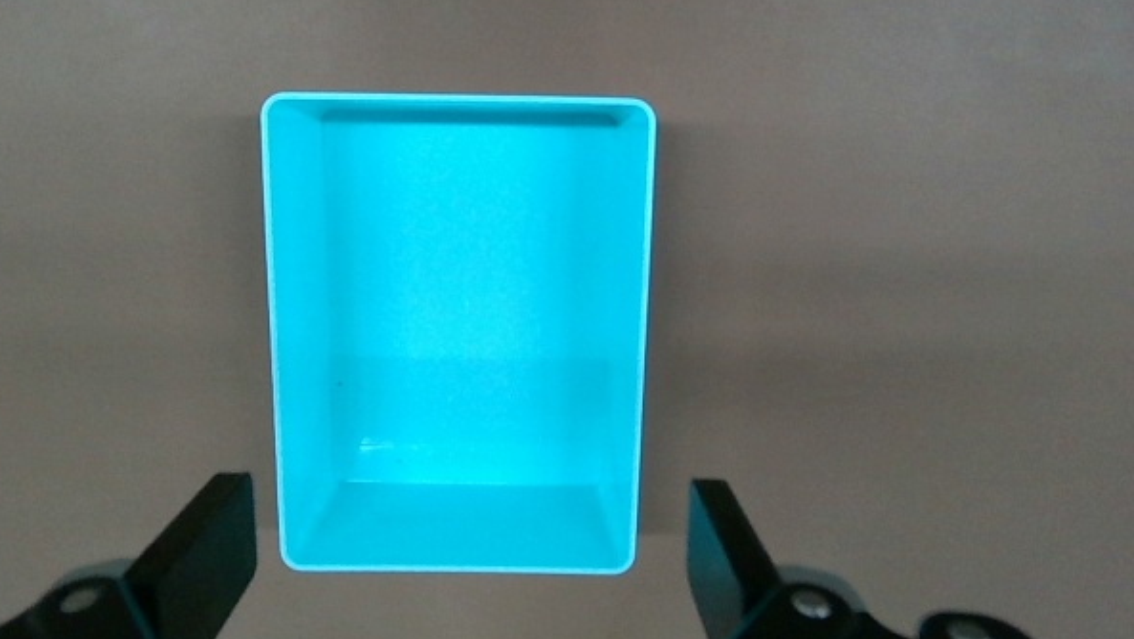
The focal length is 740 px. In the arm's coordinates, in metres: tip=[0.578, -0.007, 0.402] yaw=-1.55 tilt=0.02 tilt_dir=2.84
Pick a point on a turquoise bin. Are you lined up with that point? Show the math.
Turquoise bin: pixel (459, 236)
Spot straight below the gripper: (511, 230)
Offset right in the picture ≈ -0.039 m
Offset up in the picture ≈ -0.004 m
Picture right, in the arm's axes = (cos(yaw), sin(yaw)) = (cos(-1.55), sin(-1.55)) = (0.021, -1.000)
Picture up, in the arm's axes = (-sin(yaw), cos(yaw)) = (1.000, 0.021)
Move = offset right * picture right + offset up * picture up = -0.039 * (0.021, -1.000) + (-0.004) * (1.000, 0.021) = (-0.005, 0.039) m
Target = tip + move = (0.578, -0.007) + (-0.005, 0.039) = (0.573, 0.032) m
Length of the move = sqrt((-0.005)^2 + 0.039^2) = 0.039 m
Lined up (within 0.02 m)? 0.039 >= 0.02, so no
